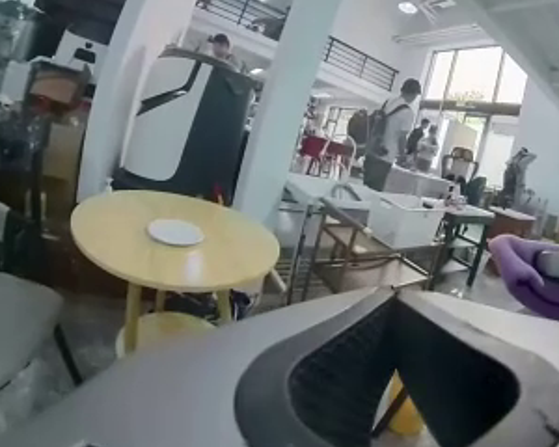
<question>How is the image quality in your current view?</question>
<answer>Somewhat blurry, with bright windows.</answer>
<question>Next, the distance between the surface at (492,2) and the surface at (198,88).</question>
<answer>2.47 m.</answer>
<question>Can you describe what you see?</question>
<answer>I see a tilted view of a large indoor workspace with a round yellow table holding a white plate, a dark gripper in the foreground, and people and equipment near tall windows in the background.</answer>
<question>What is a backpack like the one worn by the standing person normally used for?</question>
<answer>It is used for carrying belongings on your back.</answer>
<question>Determine the distance from the plate located at (176,230) to the surface at (231,97).</question>
<answer>1.15 m.</answer>
